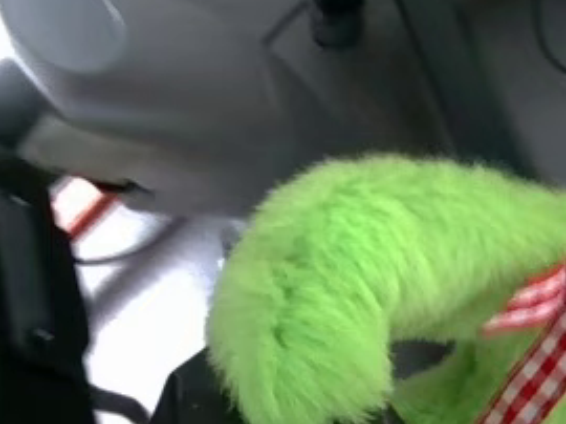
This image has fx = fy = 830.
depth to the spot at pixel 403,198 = 9.1 cm
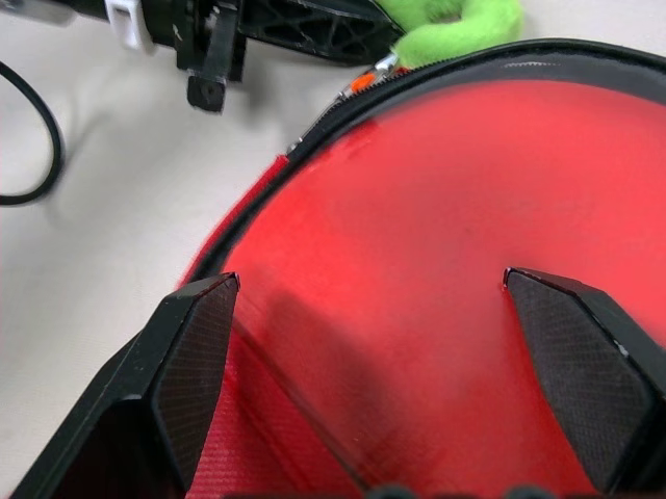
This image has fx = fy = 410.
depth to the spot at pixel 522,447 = 8.6 cm
